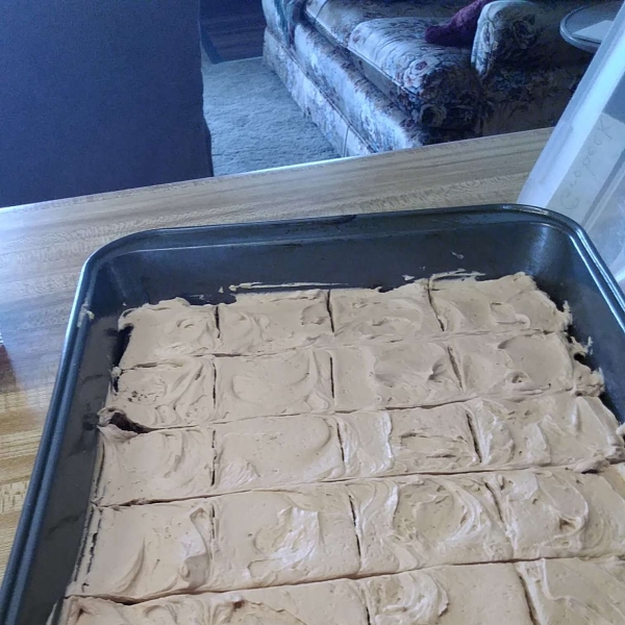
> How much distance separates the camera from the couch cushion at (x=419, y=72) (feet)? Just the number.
9.8
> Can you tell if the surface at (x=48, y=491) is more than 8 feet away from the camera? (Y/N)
N
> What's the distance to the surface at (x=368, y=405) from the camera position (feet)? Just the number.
6.3
